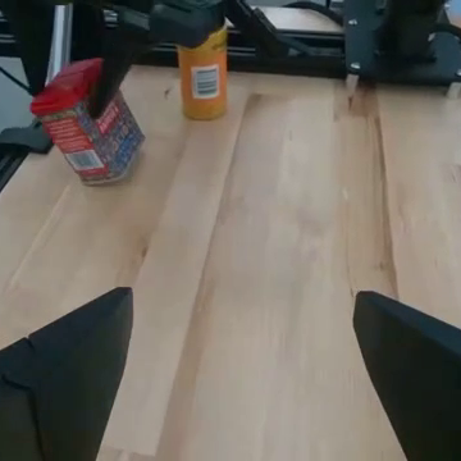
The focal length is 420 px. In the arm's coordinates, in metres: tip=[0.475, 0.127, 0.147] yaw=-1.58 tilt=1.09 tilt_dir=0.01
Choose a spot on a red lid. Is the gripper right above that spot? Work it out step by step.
Red lid: pixel (67, 90)
Going straight down, the gripper lands at: (244, 457)
Gap right in the image ~ -0.123 m
Gap up in the image ~ 0.224 m
Image right, in the arm's axes = (cos(yaw), sin(yaw)) = (cos(-1.58), sin(-1.58)) = (-0.009, -1.000)
Image up, in the arm's axes = (-sin(yaw), cos(yaw)) = (1.000, -0.009)
Move = gap right * image right + gap up * image up = -0.123 * (-0.009, -1.000) + 0.224 * (1.000, -0.009) = (0.225, 0.121) m
Goal = tip + move = (0.475, 0.127) + (0.225, 0.121) = (0.700, 0.248) m
Length of the move = sqrt(0.225**2 + 0.121**2) = 0.255 m
Lined up (within 0.02 m)? 0.255 >= 0.02, so no
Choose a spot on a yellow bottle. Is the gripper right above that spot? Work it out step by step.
Yellow bottle: pixel (204, 59)
Going straight down, the gripper lands at: (244, 457)
Gap right in the image ~ -0.024 m
Gap up in the image ~ 0.311 m
Image right, in the arm's axes = (cos(yaw), sin(yaw)) = (cos(-1.58), sin(-1.58)) = (-0.009, -1.000)
Image up, in the arm's axes = (-sin(yaw), cos(yaw)) = (1.000, -0.009)
Move = gap right * image right + gap up * image up = -0.024 * (-0.009, -1.000) + 0.311 * (1.000, -0.009) = (0.311, 0.021) m
Goal = tip + move = (0.475, 0.127) + (0.311, 0.021) = (0.786, 0.148) m
Length of the move = sqrt(0.311**2 + 0.021**2) = 0.312 m
Lined up (within 0.02 m)? 0.312 >= 0.02, so no
